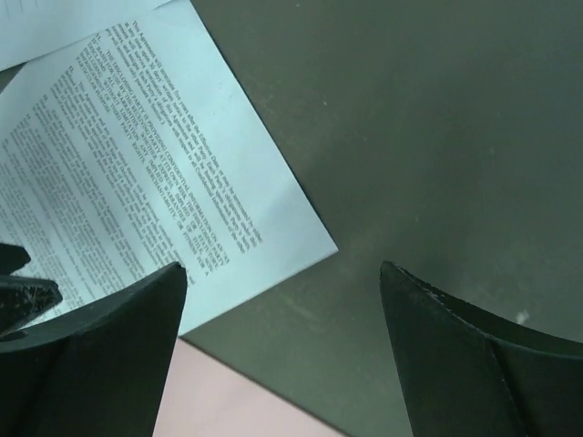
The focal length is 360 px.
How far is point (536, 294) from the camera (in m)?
0.165
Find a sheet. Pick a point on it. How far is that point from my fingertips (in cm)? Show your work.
Where the fingertips would meet: at (282, 270), depth ≈ 14.9 cm
Sheet: at (142, 164), depth ≈ 22.4 cm
Forward = object depth - fingertip depth = 22.4 - 14.9 = 7.5 cm
Right of the fingertips ≈ -9.0 cm
Down from the fingertips ≈ -5.6 cm
Straight-line distance = sqrt(forward^2 + right^2 + down^2) = sqrt(7.5^2 + (-9.0)^2 + (-5.6)^2) = 13.0 cm
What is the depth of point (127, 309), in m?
0.094
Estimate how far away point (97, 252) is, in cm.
24.8
